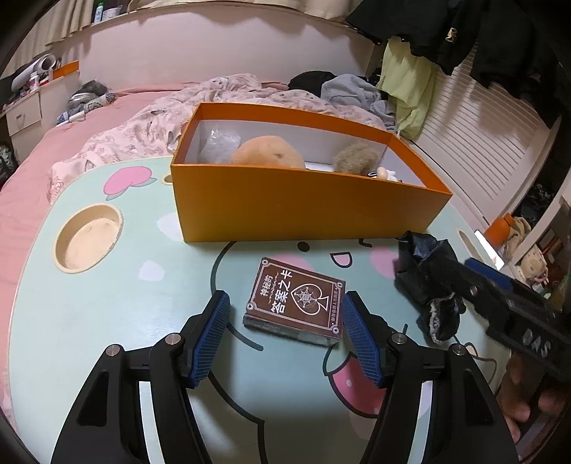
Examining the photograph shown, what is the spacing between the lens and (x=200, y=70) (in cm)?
89.4

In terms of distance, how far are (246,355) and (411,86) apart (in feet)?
3.508

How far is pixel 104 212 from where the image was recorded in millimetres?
156

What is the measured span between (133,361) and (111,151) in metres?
0.347

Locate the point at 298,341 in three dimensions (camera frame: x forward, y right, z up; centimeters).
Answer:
(12.2, 0.9, -6.1)

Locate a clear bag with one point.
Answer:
(220, 144)

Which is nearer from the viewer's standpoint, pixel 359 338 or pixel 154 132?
pixel 359 338

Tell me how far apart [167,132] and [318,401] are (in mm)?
599

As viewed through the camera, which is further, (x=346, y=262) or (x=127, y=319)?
(x=346, y=262)

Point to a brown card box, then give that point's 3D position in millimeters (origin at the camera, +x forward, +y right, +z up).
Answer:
[296,303], at (117, 7, -35)

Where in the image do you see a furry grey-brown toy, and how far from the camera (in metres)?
[357, 157], 0.233 metres

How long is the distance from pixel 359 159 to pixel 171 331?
24.4 centimetres

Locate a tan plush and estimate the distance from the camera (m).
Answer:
(267, 155), 0.141 m

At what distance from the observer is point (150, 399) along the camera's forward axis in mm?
78

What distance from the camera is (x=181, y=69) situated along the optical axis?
2.804 feet

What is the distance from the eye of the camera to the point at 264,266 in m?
0.129

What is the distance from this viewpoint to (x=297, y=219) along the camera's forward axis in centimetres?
15.4

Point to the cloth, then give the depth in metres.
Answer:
[421, 273], 0.139 metres

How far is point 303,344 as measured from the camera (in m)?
0.121

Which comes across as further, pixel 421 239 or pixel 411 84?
pixel 411 84

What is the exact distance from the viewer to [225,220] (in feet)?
0.466

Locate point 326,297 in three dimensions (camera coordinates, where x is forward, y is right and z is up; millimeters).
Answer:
(124, 25, -34)

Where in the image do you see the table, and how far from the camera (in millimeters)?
[107, 303], 105 millimeters
